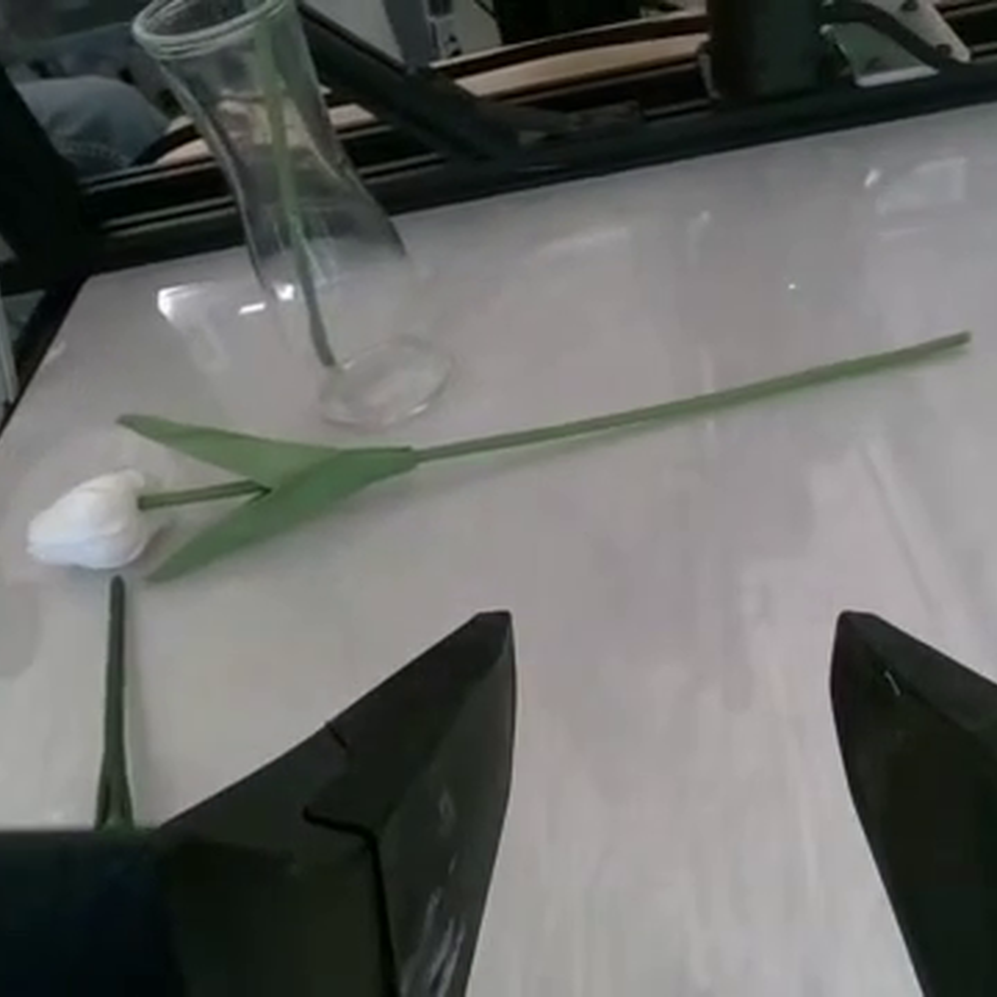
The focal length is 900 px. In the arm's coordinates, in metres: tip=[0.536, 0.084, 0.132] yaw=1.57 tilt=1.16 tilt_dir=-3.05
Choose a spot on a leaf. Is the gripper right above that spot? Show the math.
Leaf: pixel (350, 469)
Spot straight below the gripper: (756, 976)
Gap right in the image ≈ -0.117 m
Gap up in the image ≈ 0.161 m
Image right, in the arm's axes = (cos(yaw), sin(yaw)) = (cos(1.57), sin(1.57)) = (0.001, 1.000)
Image up, in the arm's axes = (-sin(yaw), cos(yaw)) = (-1.000, 0.001)
Move = gap right × image right + gap up × image up = -0.117 × (0.001, 1.000) + 0.161 × (-1.000, 0.001) = (-0.161, -0.117) m
New position = tip + move = (0.536, 0.084) + (-0.161, -0.117) = (0.375, -0.033) m
Distance to move = √((-0.161)² + (-0.117)²) = 0.199 m
Lined up (within 0.02 m)? 0.199 ≥ 0.02, so no
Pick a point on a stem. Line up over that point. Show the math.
Stem: pixel (868, 364)
Spot straight below the gripper: (756, 976)
Gap right in the image ≈ 0.063 m
Gap up in the image ≈ 0.191 m
Image right, in the arm's axes = (cos(yaw), sin(yaw)) = (cos(1.57), sin(1.57)) = (0.001, 1.000)
Image up, in the arm's axes = (-sin(yaw), cos(yaw)) = (-1.000, 0.001)
Move = gap right × image right + gap up × image up = 0.063 × (0.001, 1.000) + 0.191 × (-1.000, 0.001) = (-0.191, 0.063) m
New position = tip + move = (0.536, 0.084) + (-0.191, 0.063) = (0.345, 0.147) m
Distance to move = √((-0.191)² + 0.063²) = 0.201 m
Lined up before the move (within 0.02 m)? 0.201 ≥ 0.02, so no
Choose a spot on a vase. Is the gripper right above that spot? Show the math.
Vase: pixel (339, 275)
Spot straight below the gripper: (756, 976)
Gap right in the image ≈ -0.110 m
Gap up in the image ≈ 0.205 m
Image right, in the arm's axes = (cos(yaw), sin(yaw)) = (cos(1.57), sin(1.57)) = (0.001, 1.000)
Image up, in the arm's axes = (-sin(yaw), cos(yaw)) = (-1.000, 0.001)
Move = gap right × image right + gap up × image up = -0.110 × (0.001, 1.000) + 0.205 × (-1.000, 0.001) = (-0.205, -0.110) m
New position = tip + move = (0.536, 0.084) + (-0.205, -0.110) = (0.331, -0.026) m
Distance to move = √((-0.205)² + (-0.110)²) = 0.233 m
Lined up (within 0.02 m)? 0.233 ≥ 0.02, so no
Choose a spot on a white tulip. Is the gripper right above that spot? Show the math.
White tulip: pixel (87, 530)
Spot straight below the gripper: (756, 976)
Gap right in the image ≈ -0.200 m
Gap up in the image ≈ 0.136 m
Image right, in the arm's axes = (cos(yaw), sin(yaw)) = (cos(1.57), sin(1.57)) = (0.001, 1.000)
Image up, in the arm's axes = (-sin(yaw), cos(yaw)) = (-1.000, 0.001)
Move = gap right × image right + gap up × image up = -0.200 × (0.001, 1.000) + 0.136 × (-1.000, 0.001) = (-0.136, -0.200) m
New position = tip + move = (0.536, 0.084) + (-0.136, -0.200) = (0.400, -0.116) m
Distance to move = √((-0.136)² + (-0.200)²) = 0.242 m
Lined up (within 0.02 m)? 0.242 ≥ 0.02, so no
